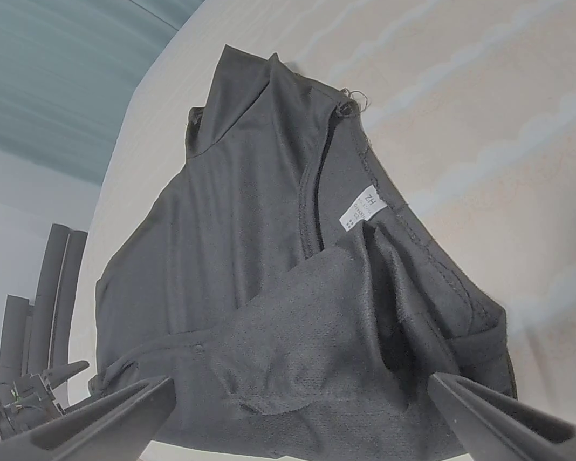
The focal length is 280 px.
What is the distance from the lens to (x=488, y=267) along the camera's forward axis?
0.116 metres

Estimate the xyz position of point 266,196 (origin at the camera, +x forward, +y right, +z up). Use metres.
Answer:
(0.234, -0.018, 0.028)

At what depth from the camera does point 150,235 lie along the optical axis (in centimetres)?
39.7

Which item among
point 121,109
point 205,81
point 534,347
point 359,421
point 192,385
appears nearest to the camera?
point 534,347

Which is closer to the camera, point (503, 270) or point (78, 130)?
point (503, 270)

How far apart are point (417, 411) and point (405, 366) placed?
0.022 metres

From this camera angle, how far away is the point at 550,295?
0.093m

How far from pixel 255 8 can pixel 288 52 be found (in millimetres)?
263

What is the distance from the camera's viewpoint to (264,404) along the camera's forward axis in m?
0.151

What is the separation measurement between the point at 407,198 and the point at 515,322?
0.088 meters

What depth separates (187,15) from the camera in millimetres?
1207

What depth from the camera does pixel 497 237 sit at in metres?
0.117

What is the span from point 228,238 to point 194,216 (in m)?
0.082

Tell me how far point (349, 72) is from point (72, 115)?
7.395 feet

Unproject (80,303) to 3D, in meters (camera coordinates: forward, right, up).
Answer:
(0.712, -0.628, -0.212)

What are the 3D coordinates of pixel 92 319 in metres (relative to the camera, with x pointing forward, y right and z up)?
(0.565, -0.466, -0.205)

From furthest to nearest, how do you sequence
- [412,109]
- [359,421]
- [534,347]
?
[412,109], [359,421], [534,347]

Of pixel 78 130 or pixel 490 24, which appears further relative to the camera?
pixel 78 130

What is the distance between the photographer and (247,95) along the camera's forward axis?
30.2cm

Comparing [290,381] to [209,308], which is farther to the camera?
[209,308]

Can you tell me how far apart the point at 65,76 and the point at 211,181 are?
1.937 m

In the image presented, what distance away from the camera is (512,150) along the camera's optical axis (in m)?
0.121

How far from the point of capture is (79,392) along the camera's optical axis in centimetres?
54.3
